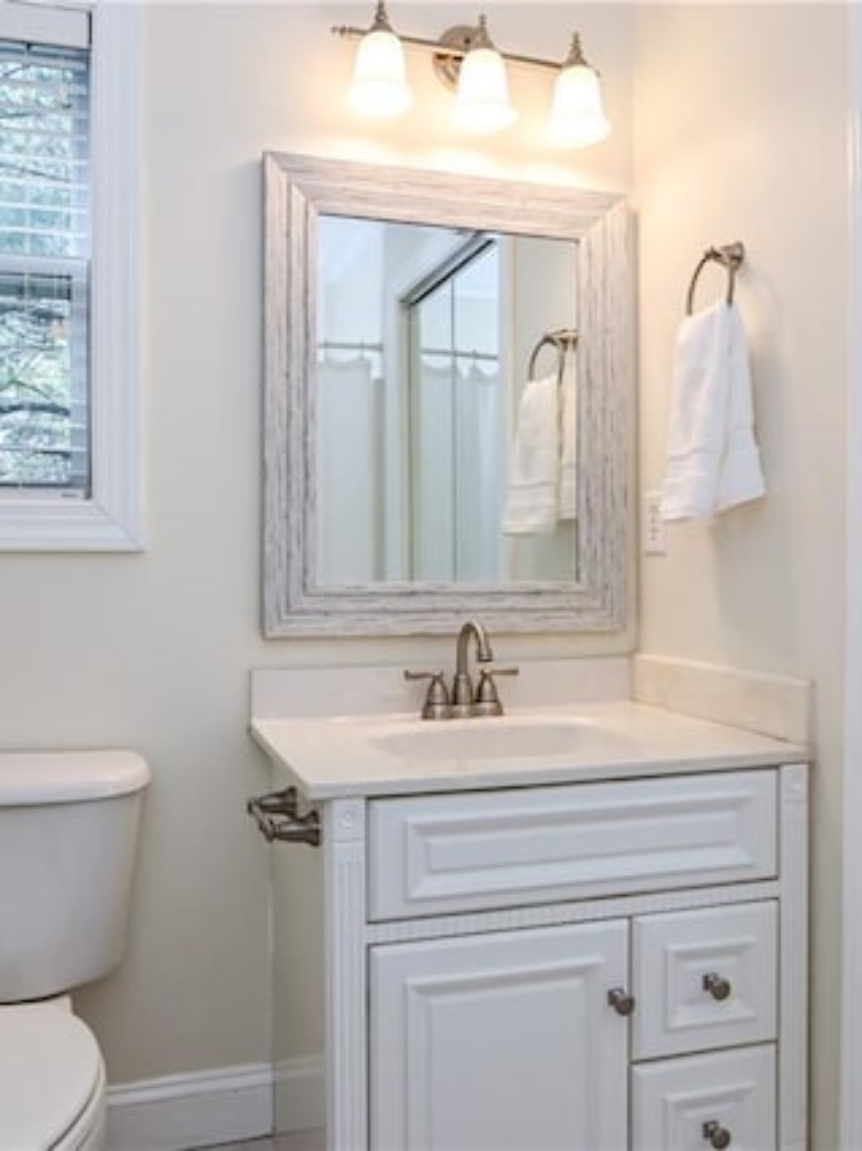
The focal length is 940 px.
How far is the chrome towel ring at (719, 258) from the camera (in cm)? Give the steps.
Edge pixels: (743, 243), (684, 315)
Actual size ≈ 16.4 cm
Size in pixels = sqrt((743 - 684)^2 + (315 - 243)^2) = 93 px
Distance from the camera = focal length * actual size / size in pixels = 940 * 16.4 / 93 = 165.8 cm
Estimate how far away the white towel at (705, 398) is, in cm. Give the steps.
Edge pixels: (689, 315), (713, 517)
Actual size ≈ 34.4 cm
Size in pixels = sqrt((713 - 689)^2 + (517 - 315)^2) = 203 px
Distance from the camera = focal length * actual size / size in pixels = 940 * 34.4 / 203 = 159.3 cm
